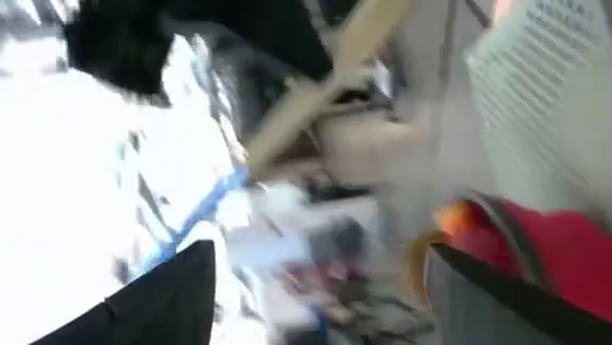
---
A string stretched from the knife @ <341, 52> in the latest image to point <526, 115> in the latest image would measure 10.1 inches.
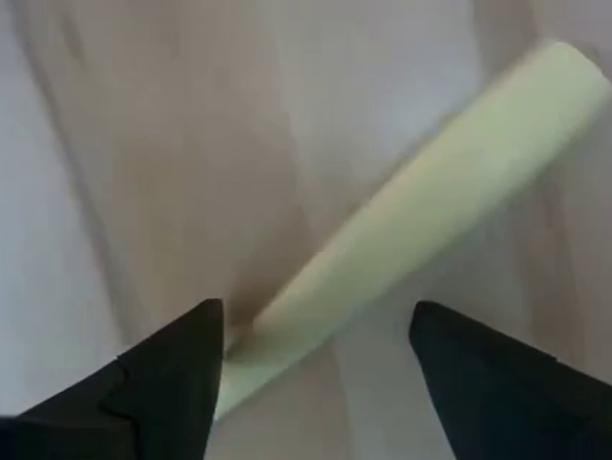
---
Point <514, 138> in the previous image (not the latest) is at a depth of 17.5 inches.
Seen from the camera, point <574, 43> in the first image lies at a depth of 13.1 inches.
